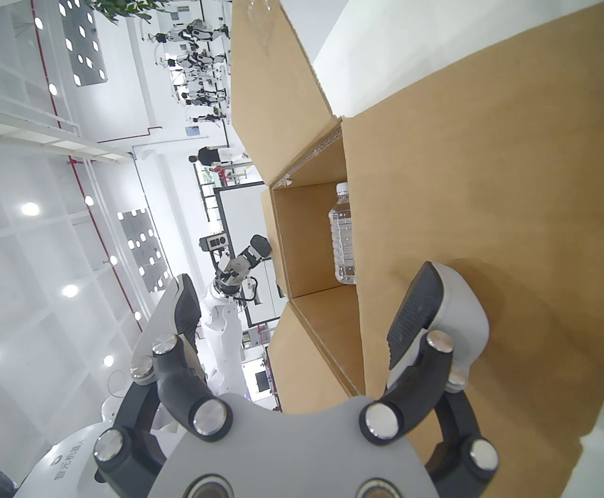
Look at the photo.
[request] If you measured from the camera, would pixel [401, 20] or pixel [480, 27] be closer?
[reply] Pixel [480, 27]
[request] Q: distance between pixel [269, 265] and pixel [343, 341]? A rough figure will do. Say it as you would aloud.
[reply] Eighty-six centimetres
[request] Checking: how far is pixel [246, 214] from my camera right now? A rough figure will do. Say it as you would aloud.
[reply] One hundred six centimetres
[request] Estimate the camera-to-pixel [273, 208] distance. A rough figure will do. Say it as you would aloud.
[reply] Forty-four centimetres
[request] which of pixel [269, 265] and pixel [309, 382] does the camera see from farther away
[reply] Pixel [269, 265]
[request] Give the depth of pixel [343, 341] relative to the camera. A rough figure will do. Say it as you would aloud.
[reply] Thirty-two centimetres
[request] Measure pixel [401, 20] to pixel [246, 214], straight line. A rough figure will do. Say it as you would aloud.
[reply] Ninety centimetres
